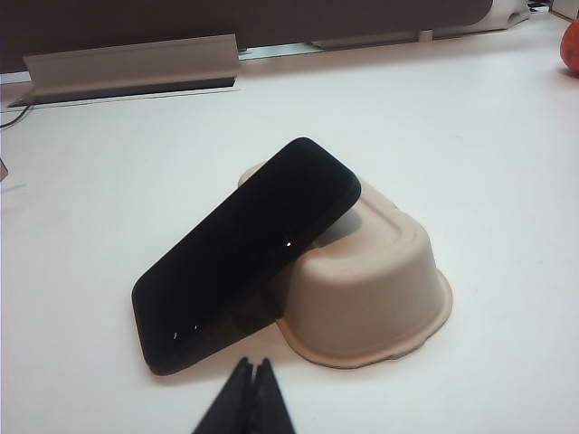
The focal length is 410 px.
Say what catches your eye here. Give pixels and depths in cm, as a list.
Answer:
- upturned beige pulp tray (371, 289): 22.2 cm
- phone (240, 253): 24.8 cm

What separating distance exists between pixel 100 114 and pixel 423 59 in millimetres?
505

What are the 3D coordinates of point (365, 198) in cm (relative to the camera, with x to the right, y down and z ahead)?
(4.6, -1.1, 26.9)

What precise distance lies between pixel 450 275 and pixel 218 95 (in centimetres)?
45.9

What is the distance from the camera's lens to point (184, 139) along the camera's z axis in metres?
0.50

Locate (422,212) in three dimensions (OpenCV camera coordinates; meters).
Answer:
(0.106, -0.003, 0.343)

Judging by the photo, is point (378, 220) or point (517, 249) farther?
point (517, 249)

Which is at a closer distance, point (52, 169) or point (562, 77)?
point (52, 169)

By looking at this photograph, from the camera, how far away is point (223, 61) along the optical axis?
711 millimetres

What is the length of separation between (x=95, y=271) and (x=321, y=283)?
0.20 m

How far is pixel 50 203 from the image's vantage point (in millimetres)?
410

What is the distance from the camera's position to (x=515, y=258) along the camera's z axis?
292mm

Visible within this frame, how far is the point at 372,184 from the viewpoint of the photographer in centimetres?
38.4

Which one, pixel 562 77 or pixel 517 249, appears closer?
pixel 517 249

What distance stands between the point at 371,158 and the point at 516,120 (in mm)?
179

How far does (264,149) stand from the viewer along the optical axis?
1.519ft

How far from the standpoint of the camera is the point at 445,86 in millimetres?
562

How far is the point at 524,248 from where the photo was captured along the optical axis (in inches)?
11.79
